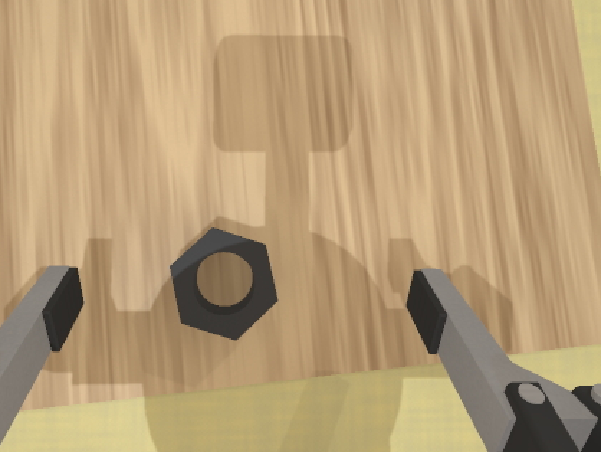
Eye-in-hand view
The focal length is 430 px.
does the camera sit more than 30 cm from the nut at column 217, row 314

No.

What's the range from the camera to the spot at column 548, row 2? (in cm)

About 17.9 cm.

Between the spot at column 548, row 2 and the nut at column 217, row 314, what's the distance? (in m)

About 0.176 m.

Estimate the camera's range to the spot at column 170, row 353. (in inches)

About 6.1 in.

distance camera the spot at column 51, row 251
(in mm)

About 147 mm.

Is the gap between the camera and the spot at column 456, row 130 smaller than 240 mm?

Yes.

